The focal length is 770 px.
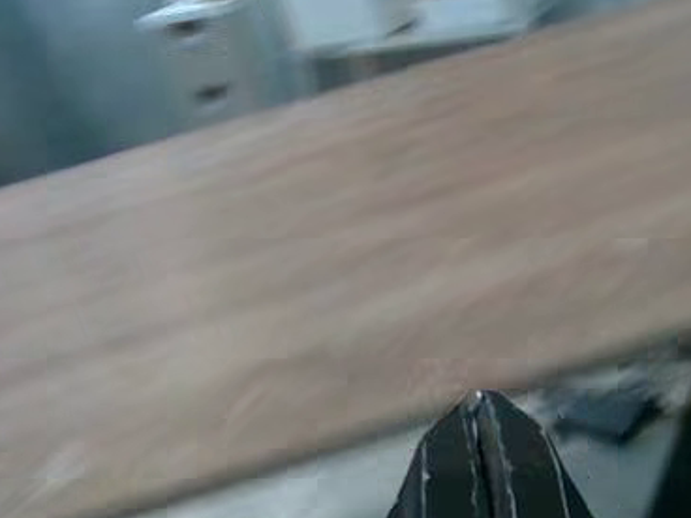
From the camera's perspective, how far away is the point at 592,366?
1.011 feet

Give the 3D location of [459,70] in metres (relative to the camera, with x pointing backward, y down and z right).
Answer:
(-0.855, -0.207, 0.127)

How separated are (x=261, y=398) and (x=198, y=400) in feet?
0.113

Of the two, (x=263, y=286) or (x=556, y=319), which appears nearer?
(x=556, y=319)

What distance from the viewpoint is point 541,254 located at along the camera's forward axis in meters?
0.395

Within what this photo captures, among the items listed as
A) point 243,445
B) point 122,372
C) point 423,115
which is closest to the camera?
point 243,445

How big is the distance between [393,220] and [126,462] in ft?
0.760

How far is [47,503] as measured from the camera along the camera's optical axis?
1.082 feet

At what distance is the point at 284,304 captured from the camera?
0.434 metres

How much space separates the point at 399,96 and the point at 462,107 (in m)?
0.101

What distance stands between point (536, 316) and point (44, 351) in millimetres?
297

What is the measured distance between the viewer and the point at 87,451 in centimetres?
35.6

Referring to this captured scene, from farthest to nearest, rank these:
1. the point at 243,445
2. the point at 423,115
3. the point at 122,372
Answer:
the point at 423,115 > the point at 122,372 > the point at 243,445

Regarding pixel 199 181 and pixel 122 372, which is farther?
pixel 199 181

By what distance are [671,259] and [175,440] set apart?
0.799 ft

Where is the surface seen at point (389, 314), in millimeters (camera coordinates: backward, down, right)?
(-386, 28, 23)

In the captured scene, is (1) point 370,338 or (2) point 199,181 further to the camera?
(2) point 199,181

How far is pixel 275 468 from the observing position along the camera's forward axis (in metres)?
0.326

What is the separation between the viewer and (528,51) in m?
0.842

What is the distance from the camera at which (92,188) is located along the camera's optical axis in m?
0.864

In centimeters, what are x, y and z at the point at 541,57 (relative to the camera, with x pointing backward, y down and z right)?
(-82.1, -21.5, 21.0)

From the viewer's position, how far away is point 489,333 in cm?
34.3

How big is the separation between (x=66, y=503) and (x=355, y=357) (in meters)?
0.139
